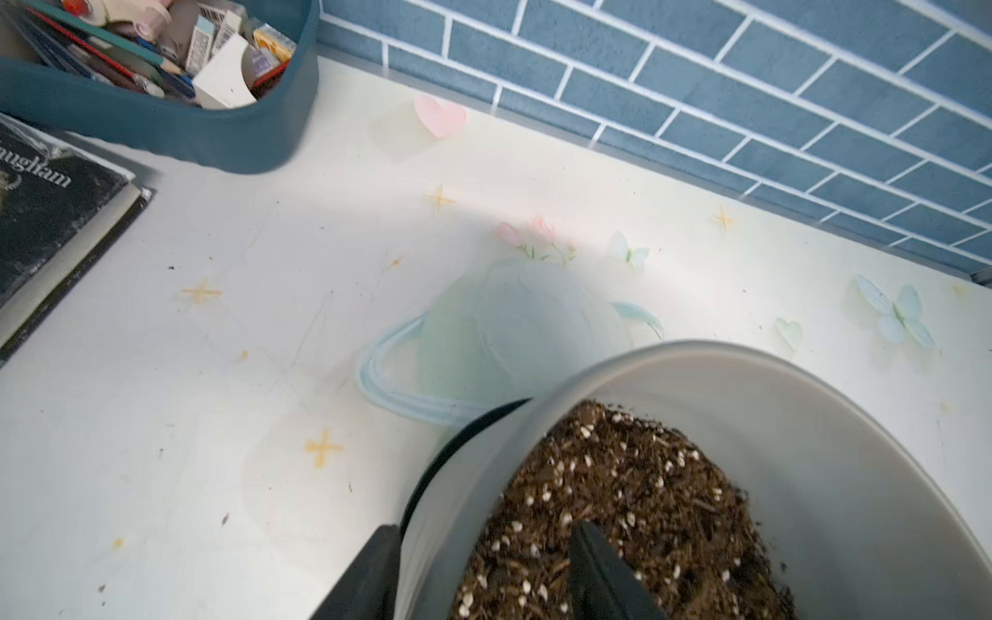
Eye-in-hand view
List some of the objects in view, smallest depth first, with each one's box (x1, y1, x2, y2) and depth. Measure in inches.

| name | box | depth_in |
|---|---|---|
| teal plastic bin | [0, 0, 319, 174] | 9.8 |
| white eraser | [185, 16, 215, 76] | 10.4 |
| white eraser | [212, 10, 242, 54] | 11.1 |

